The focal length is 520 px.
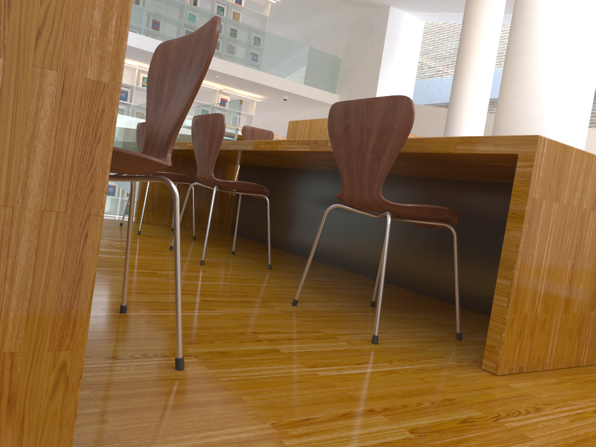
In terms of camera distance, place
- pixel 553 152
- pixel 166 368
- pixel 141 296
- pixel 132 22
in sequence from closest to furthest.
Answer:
pixel 166 368
pixel 553 152
pixel 141 296
pixel 132 22

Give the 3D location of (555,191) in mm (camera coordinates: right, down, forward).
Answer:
(662, -83, 1328)

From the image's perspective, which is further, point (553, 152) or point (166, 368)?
point (553, 152)

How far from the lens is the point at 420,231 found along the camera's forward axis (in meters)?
2.50

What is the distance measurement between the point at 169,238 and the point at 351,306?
5.36 feet

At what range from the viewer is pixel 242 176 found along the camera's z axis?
4.09 meters

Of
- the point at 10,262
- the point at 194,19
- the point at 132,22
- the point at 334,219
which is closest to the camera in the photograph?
the point at 10,262

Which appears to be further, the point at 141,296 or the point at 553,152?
the point at 141,296

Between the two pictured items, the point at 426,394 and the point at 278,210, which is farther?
the point at 278,210

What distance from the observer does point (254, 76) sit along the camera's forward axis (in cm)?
938

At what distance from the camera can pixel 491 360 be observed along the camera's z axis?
1.31 meters

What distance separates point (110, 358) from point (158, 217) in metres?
3.07

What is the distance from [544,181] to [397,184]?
54.3 inches

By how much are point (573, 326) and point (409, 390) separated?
666 mm

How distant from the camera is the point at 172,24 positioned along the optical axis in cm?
856

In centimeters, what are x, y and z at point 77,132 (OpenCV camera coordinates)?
(-23, -10, 54)

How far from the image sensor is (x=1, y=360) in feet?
1.74

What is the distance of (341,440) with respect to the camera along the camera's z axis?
2.65 ft

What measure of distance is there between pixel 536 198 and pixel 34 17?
3.82 ft

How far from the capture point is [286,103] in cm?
1111

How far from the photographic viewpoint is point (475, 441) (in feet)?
2.89

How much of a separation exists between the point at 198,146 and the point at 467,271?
1.38 m

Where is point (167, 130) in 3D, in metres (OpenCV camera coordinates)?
(-0.27, -0.19, 1.08)
